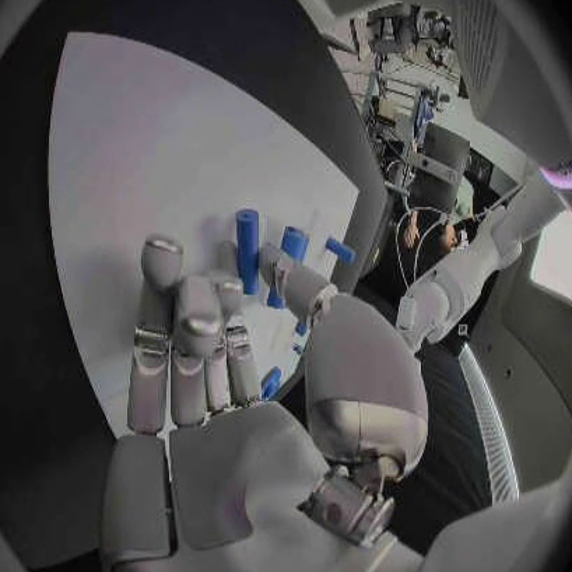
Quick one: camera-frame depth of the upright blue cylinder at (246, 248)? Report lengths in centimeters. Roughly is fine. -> Roughly 13 centimeters.
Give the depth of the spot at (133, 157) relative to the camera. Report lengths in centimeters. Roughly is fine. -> Roughly 6 centimeters.
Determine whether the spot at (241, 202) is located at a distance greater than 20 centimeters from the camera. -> No.
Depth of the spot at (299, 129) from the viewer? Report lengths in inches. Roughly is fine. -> Roughly 6 inches.
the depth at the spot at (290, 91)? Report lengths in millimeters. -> Roughly 123 millimeters.
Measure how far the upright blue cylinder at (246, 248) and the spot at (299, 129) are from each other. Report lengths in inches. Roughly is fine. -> Roughly 4 inches.
